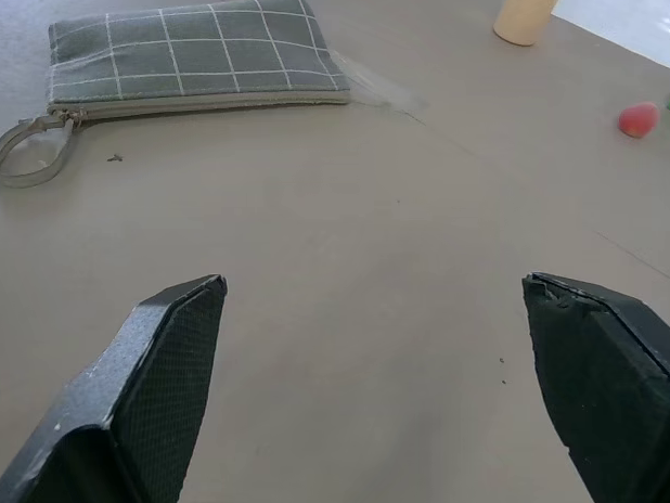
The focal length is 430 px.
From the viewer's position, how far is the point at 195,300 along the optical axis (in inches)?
3.27

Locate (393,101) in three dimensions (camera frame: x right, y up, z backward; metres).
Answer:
(0.047, 0.122, -0.347)

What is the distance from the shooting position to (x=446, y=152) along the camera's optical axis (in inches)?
12.51

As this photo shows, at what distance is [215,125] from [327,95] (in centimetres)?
8.6

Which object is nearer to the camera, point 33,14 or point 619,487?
point 619,487

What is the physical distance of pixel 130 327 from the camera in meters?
0.070

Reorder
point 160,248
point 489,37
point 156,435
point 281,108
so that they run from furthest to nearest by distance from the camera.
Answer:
1. point 489,37
2. point 281,108
3. point 160,248
4. point 156,435

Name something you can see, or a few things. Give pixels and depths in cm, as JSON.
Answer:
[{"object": "pouch", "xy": [192, 48], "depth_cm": 28.2}]

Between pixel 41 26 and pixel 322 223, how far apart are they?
262 millimetres

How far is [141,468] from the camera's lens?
0.198 feet

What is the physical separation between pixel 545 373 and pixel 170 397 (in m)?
0.073

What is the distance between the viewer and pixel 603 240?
0.933ft

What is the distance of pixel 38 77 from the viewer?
26.9cm

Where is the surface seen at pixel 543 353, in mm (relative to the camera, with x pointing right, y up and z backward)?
(44, -22, -90)

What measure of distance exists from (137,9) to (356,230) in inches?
11.12

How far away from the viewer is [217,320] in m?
0.096

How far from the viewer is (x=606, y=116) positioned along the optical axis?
0.406 m

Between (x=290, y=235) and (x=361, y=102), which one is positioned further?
(x=361, y=102)
